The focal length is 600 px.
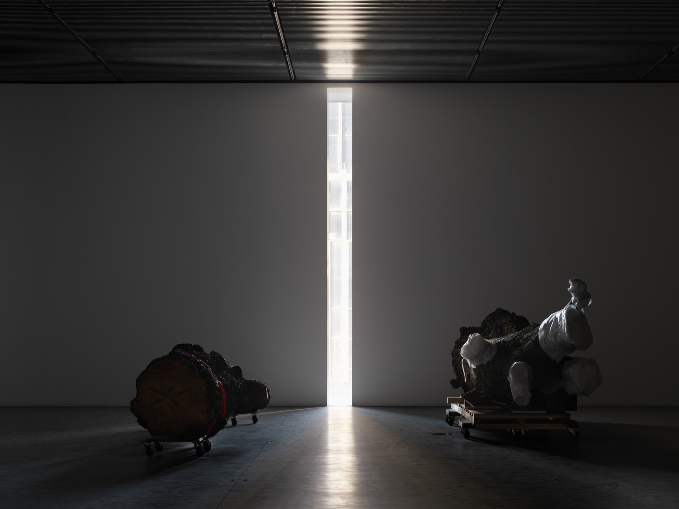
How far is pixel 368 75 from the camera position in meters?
8.39

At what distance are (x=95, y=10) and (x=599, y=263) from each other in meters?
7.22

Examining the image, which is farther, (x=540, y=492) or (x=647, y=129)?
(x=647, y=129)

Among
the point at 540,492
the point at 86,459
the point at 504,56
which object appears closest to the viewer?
the point at 540,492

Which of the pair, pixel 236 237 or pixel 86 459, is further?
pixel 236 237

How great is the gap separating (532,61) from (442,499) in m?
6.11

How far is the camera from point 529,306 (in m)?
8.36

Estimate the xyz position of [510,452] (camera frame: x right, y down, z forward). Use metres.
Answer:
(1.55, 1.80, 5.40)

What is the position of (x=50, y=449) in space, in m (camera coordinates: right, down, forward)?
(-2.73, 1.84, 5.62)

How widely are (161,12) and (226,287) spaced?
364 cm

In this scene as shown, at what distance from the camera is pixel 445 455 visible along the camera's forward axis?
5293mm

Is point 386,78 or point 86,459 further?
point 386,78

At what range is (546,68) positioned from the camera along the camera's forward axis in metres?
8.18

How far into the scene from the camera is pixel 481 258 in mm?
8422

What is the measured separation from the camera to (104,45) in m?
7.50

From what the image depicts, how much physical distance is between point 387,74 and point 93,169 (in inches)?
173

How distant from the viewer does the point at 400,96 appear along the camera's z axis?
861 cm

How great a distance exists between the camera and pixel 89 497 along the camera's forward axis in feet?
13.4

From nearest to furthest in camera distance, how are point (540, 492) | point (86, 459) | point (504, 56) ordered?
point (540, 492) → point (86, 459) → point (504, 56)

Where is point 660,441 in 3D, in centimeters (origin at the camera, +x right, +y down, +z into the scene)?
(318, 186, 591)

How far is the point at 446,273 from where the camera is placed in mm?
8391

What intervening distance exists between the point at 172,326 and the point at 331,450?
3754 millimetres

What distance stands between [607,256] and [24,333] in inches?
324
